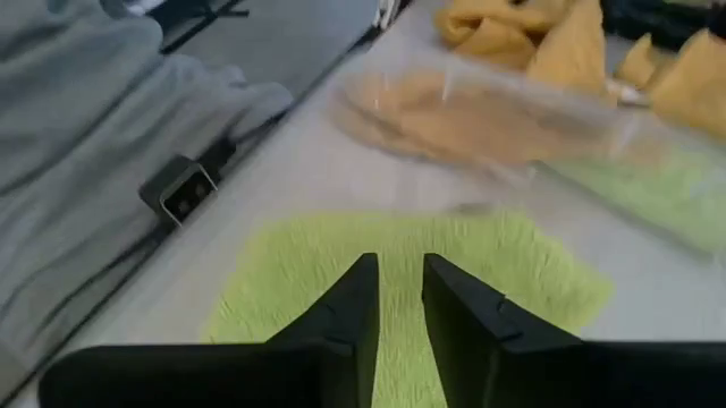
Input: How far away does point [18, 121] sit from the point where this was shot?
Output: Approximately 42.0 cm
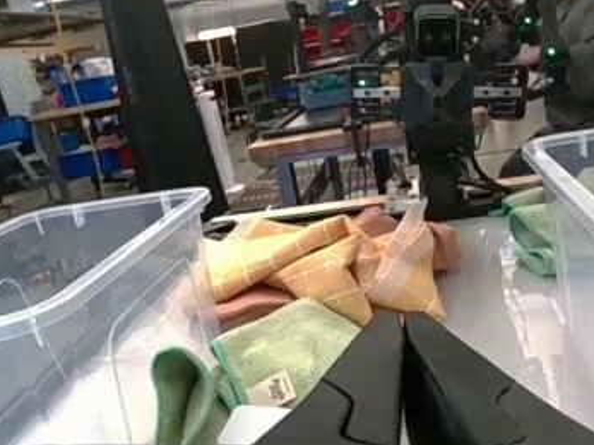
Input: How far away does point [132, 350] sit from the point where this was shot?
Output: Approximately 37.4 cm
